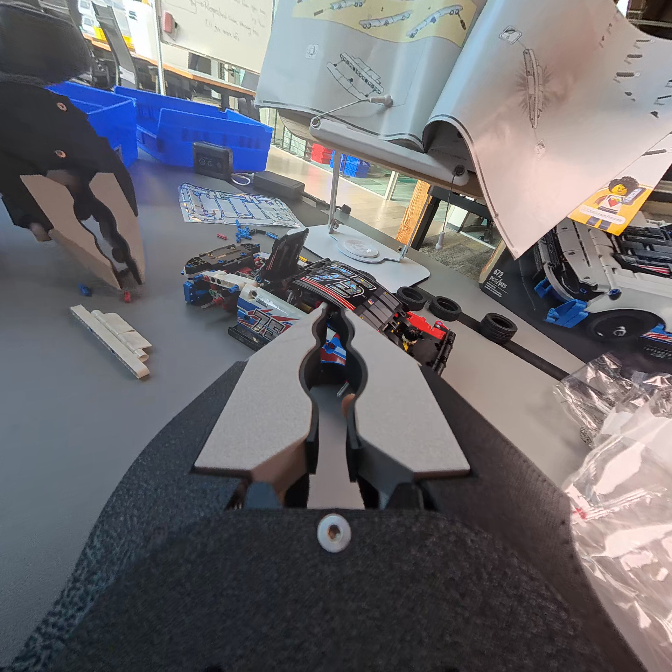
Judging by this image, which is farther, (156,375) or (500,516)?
(156,375)

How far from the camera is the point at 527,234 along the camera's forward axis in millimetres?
327

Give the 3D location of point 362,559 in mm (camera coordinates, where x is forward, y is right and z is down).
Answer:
(46, 4, 37)

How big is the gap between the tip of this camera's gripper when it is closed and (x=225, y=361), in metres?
0.137

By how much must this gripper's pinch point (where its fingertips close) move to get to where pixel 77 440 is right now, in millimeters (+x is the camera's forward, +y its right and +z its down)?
(18, -156, 78)

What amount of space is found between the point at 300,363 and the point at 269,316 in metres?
0.162

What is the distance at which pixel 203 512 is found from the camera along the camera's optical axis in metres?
0.056

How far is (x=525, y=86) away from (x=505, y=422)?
1.097 ft

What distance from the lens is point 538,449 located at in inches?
9.91

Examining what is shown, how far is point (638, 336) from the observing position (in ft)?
1.110

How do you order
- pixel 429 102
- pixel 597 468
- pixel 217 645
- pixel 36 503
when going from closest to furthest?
pixel 217 645, pixel 36 503, pixel 597 468, pixel 429 102

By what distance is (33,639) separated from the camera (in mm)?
113

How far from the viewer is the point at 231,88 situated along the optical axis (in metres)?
2.720

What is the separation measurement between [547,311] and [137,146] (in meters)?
0.834

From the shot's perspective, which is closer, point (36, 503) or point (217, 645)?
point (217, 645)

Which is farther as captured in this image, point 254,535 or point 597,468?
point 597,468

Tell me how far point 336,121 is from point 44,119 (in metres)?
0.288

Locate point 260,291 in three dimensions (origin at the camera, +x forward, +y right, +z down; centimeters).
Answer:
(25.3, -6.7, -4.0)

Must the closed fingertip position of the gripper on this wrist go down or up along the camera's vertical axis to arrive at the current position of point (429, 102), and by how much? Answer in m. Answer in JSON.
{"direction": "up", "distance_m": 0.254}

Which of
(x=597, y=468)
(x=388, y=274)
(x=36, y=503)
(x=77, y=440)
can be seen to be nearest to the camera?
(x=36, y=503)

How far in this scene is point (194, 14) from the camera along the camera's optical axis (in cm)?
215.8

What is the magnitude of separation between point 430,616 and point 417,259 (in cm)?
56.6

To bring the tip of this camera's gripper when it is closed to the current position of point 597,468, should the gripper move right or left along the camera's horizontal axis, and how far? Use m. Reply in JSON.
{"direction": "right", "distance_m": 0.190}

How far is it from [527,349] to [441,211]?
4.133 meters

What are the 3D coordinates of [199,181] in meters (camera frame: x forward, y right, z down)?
(0.590, -0.286, -0.324)

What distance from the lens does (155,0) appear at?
1.988 m

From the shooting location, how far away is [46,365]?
0.202 m
